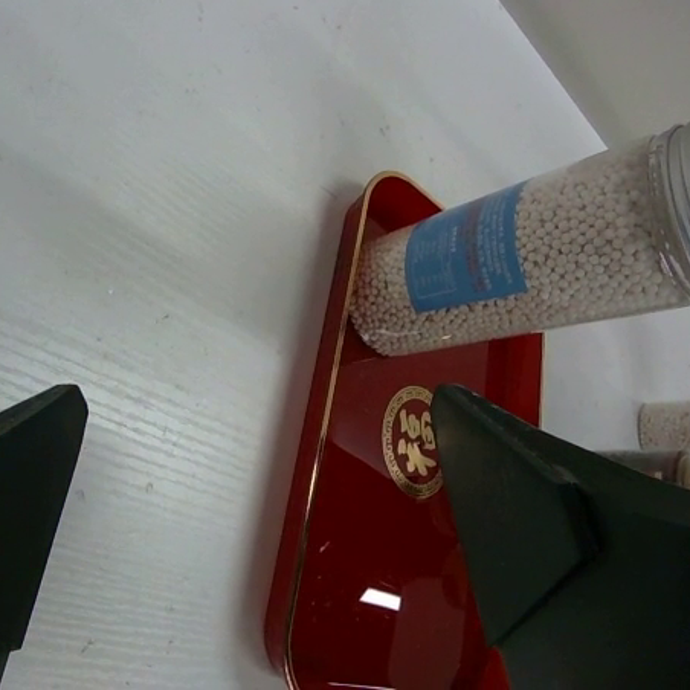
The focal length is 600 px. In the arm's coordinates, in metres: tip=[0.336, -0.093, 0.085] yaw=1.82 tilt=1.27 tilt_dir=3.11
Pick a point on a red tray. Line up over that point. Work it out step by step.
Red tray: at (371, 605)
Going straight down, the gripper lands at: (122, 424)
Offset right in the picture: about 0.123 m
Offset up in the picture: about -0.069 m
Picture right, in the arm's axes = (cos(yaw), sin(yaw)) = (cos(1.82), sin(1.82)) = (-0.247, 0.969)
Picture up, in the arm's axes = (-sin(yaw), cos(yaw)) = (-0.969, -0.247)
Move = offset right * picture right + offset up * picture up = 0.123 * (-0.247, 0.969) + (-0.069) * (-0.969, -0.247) = (0.036, 0.136) m
New position = tip + move = (0.336, -0.093) + (0.036, 0.136) = (0.372, 0.043) m
Length of the move = sqrt(0.036^2 + 0.136^2) = 0.141 m
Lined up to begin with (within 0.02 m)? 0.141 >= 0.02, so no
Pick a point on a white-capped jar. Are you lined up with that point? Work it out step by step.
White-capped jar: at (649, 225)
Going straight down, the gripper lands at: (122, 424)
Offset right in the picture: about 0.100 m
Offset up in the picture: about 0.055 m
Picture right, in the arm's axes = (cos(yaw), sin(yaw)) = (cos(1.82), sin(1.82)) = (-0.247, 0.969)
Picture up, in the arm's axes = (-sin(yaw), cos(yaw)) = (-0.969, -0.247)
Move = offset right * picture right + offset up * picture up = 0.100 * (-0.247, 0.969) + 0.055 * (-0.969, -0.247) = (-0.078, 0.083) m
New position = tip + move = (0.336, -0.093) + (-0.078, 0.083) = (0.258, -0.010) m
Length of the move = sqrt((-0.078)^2 + 0.083^2) = 0.114 m
Lined up (within 0.02 m)? 0.114 >= 0.02, so no
